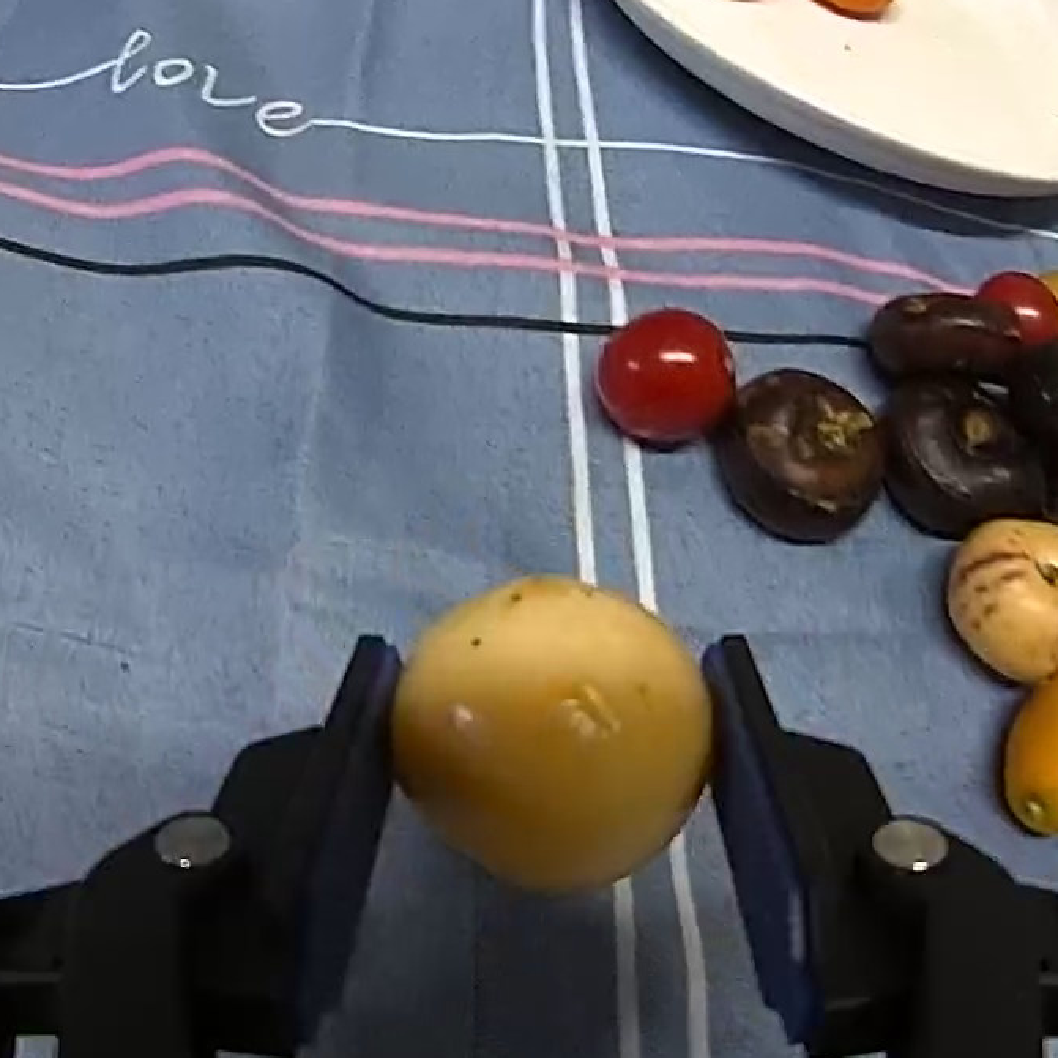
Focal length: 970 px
[request] Suppose a laser rangefinder on the camera measures both. Which reflection returns later, the dark red tomato at column 666, row 376 or the yellow fruit at column 551, row 718?
[reply] the dark red tomato
[request] Suppose a camera move to centre the white plate at column 998, row 78 is too small. Which side of centre will the white plate at column 998, row 78 still be on, right or left?
[reply] right
[request] If detections are sorted by top-left-origin y in descending order, which comes first, the dark red tomato at column 666, row 376 or the yellow fruit at column 551, row 718?
[reply] the yellow fruit
[request] Is it true that the dark red tomato at column 666, row 376 is closer to the camera than the yellow fruit at column 551, row 718?
[reply] no
